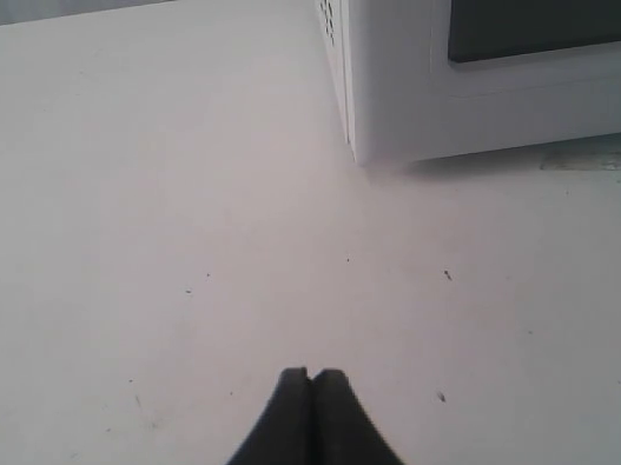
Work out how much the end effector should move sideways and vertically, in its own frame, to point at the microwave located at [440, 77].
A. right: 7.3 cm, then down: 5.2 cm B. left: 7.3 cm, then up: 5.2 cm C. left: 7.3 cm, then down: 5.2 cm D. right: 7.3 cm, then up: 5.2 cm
D
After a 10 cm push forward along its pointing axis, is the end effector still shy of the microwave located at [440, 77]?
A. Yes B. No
A
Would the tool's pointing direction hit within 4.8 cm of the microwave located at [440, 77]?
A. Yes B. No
B
